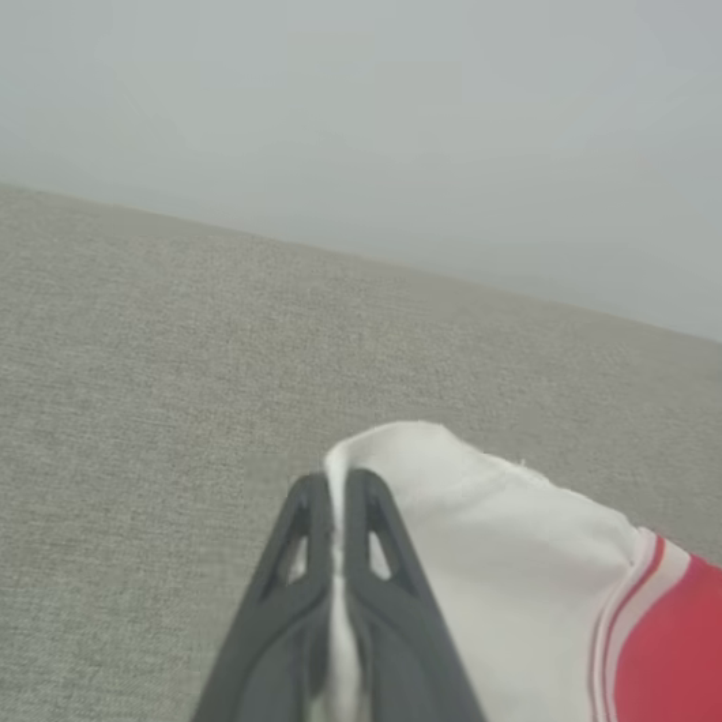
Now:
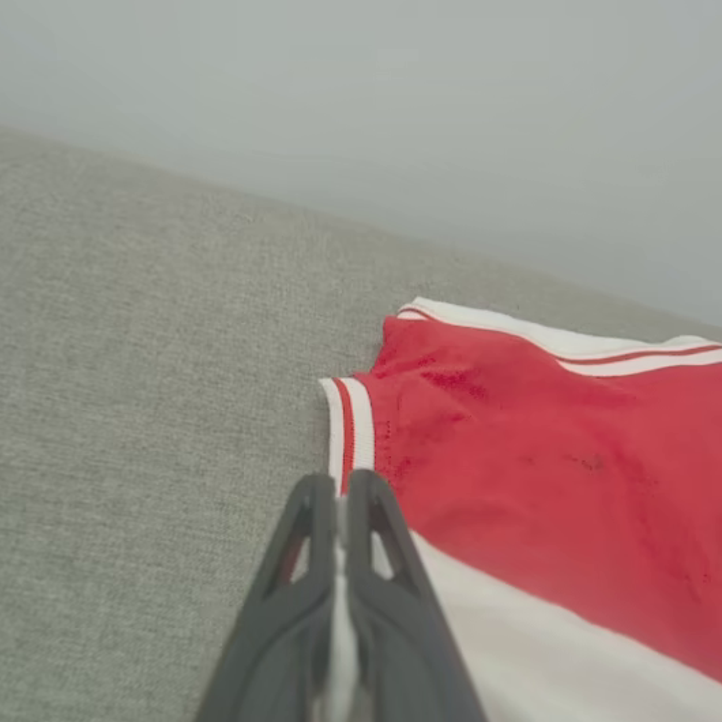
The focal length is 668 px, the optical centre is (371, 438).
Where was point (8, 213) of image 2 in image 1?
[3, 231]
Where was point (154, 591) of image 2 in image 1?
[112, 454]
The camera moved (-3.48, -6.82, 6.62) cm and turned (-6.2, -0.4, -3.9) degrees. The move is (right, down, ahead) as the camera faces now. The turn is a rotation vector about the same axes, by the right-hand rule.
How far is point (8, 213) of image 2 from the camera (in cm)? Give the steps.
In image 1: (3, 231)
Lens distortion: small
With the camera's turn undone = (3, 231) rotated by (6.2, 0.4, 3.9) degrees = (11, 124)
Parallax in y = 124 - 213 = -89 px
Pixels from centre = 124 - 438 = -314 px
Depth = (focal length * move down - pixels from centre * move ahead) / parallax = (668 * (-6.82) - (-314) * 6.62) / (-89) = (-4555.76 - (-2078.68)) / (-89) = -2477.08 / (-89) = 27.8 cm
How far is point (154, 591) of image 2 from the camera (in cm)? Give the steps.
In image 1: (112, 454)
Lens distortion: small
With the camera's turn undone = (112, 454) rotated by (6.2, 0.4, 3.9) degrees = (118, 364)
Parallax in y = 364 - 591 = -227 px
Pixels from centre = 364 - 438 = -74 px
Depth = (focal length * move down - pixels from centre * move ahead) / parallax = (668 * (-6.82) - (-74) * 6.62) / (-227) = (-4555.76 - (-489.88)) / (-227) = -4065.88 / (-227) = 17.9 cm
